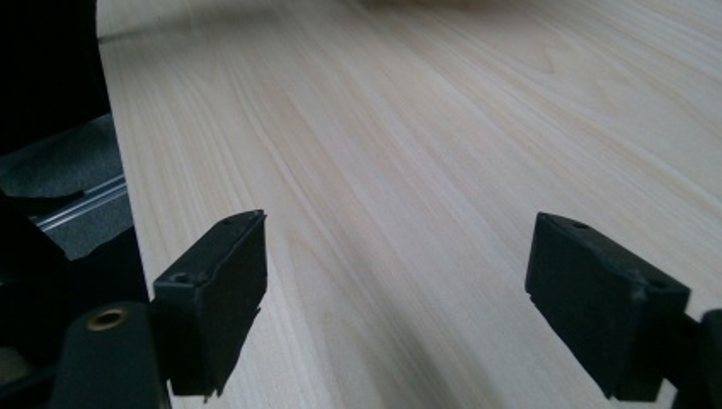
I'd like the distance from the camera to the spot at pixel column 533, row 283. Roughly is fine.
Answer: 9cm
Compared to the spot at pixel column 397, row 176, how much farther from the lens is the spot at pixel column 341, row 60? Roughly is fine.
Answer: 6cm
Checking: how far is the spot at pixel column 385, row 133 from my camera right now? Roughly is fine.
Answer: 20cm
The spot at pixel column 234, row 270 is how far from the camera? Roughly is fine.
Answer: 8cm
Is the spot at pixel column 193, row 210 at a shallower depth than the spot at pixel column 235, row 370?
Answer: no
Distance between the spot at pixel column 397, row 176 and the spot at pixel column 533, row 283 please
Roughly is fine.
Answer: 10cm
